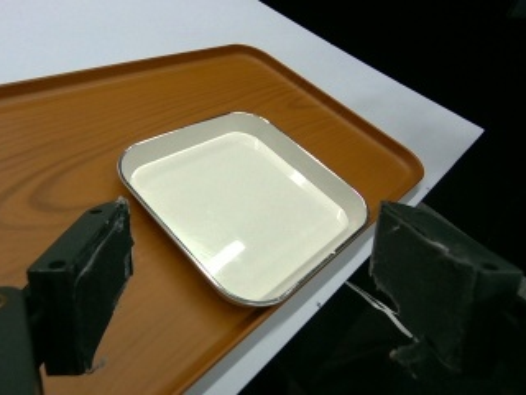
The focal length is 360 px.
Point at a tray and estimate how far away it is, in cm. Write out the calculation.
Pixel: (260, 214)
Endpoints: (188, 127), (314, 273)
Apparent span = sqrt((314 - 188)^2 + (273 - 127)^2) = 193 px
Physical span: about 15.0 cm
Depth = focal length * physical span / apparent span = 360 * 15.0 / 193 = 28.0 cm
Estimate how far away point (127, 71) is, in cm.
35.1
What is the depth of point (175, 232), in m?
0.237
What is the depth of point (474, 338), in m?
0.067
